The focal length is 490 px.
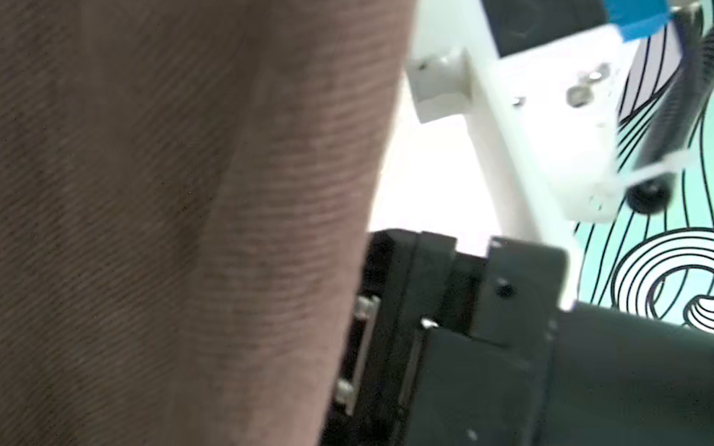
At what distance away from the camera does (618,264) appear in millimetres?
542

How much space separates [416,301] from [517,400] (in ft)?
0.102

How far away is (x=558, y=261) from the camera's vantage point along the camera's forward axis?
0.102m

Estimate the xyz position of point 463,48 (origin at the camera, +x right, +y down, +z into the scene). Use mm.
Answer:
(27, -46, 155)

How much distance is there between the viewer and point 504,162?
0.150 metres

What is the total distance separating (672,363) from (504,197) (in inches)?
2.02

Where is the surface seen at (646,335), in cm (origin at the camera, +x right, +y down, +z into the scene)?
(5.9, 2.3, 12.6)

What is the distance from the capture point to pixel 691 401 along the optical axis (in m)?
0.115

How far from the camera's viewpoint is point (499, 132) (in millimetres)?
151

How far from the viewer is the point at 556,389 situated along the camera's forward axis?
11.6cm

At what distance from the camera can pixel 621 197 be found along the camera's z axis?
0.155 m

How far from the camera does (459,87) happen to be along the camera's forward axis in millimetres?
162

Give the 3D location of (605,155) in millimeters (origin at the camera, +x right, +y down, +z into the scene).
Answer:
(65, -17, 161)

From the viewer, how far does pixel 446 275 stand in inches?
4.81
